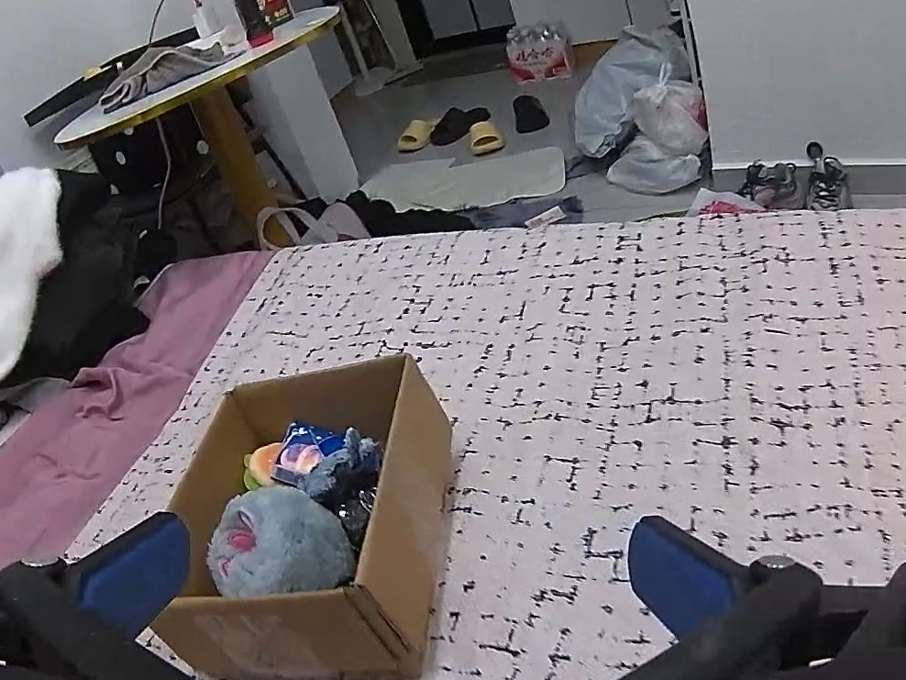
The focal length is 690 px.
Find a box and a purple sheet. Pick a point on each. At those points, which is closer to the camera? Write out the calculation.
Box: at (369, 625), depth ≈ 32.9 cm
Purple sheet: at (48, 480), depth ≈ 67.9 cm
Comparison: 32.9 < 67.9
Closer to the camera: box
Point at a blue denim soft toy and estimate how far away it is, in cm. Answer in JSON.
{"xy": [277, 542], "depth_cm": 38.4}
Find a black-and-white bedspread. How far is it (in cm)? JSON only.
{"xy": [853, 393], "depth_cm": 42.9}
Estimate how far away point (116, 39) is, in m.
1.721
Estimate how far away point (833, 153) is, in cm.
134.1
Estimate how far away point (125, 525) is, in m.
0.574
